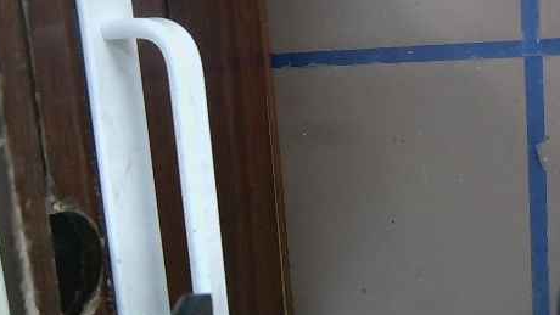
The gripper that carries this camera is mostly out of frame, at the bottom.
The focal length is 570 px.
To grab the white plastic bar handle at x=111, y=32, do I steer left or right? left
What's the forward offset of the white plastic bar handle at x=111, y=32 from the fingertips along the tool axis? 4.5 cm
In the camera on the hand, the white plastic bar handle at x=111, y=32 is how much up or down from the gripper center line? 7.7 cm up
